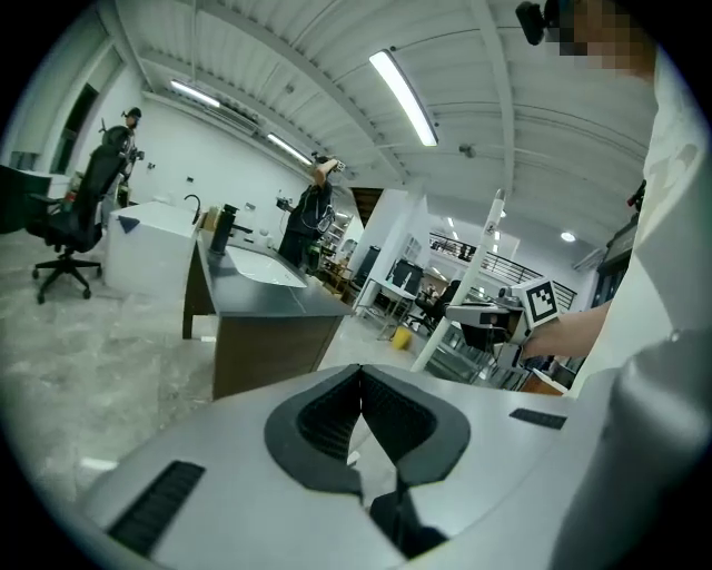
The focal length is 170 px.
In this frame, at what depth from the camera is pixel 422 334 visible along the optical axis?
2757 mm

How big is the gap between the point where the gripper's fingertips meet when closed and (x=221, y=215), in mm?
664

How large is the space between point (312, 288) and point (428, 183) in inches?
124.25

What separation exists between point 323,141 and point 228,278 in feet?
13.016

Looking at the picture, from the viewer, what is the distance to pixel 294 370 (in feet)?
1.960

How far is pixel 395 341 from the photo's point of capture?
2421 mm

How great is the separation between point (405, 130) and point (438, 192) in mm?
1224

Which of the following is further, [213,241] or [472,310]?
[213,241]

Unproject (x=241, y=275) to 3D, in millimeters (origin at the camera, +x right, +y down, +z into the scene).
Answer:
(-348, -26, 450)

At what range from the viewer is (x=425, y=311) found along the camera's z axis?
287.2cm

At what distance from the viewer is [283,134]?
9.328 ft

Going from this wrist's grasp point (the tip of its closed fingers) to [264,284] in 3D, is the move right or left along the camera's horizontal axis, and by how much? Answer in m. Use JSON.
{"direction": "left", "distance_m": 0.291}

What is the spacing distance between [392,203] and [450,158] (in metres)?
1.623

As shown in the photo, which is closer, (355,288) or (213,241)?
(213,241)

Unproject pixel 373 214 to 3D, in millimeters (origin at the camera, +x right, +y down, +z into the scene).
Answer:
(351, -1541, 3542)

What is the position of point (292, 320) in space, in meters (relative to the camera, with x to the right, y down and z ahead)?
(-0.193, 0.106, 0.473)

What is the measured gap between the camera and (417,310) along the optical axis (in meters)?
3.060

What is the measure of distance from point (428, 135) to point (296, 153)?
303.0 centimetres

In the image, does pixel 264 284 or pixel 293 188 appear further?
pixel 293 188

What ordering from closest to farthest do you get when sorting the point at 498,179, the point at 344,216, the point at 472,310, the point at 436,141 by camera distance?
the point at 472,310
the point at 436,141
the point at 498,179
the point at 344,216

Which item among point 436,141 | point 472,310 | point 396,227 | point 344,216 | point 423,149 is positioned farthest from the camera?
point 344,216

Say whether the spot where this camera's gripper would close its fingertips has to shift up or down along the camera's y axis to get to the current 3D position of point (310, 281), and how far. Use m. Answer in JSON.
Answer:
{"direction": "up", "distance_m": 0.068}

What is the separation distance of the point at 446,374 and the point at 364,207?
453.1 centimetres

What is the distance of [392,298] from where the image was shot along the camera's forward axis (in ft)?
8.374

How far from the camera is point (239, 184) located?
340.5cm

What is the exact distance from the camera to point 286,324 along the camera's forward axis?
0.464 metres

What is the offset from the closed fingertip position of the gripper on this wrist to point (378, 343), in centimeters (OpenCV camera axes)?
(29.1, 77.3, 214.5)
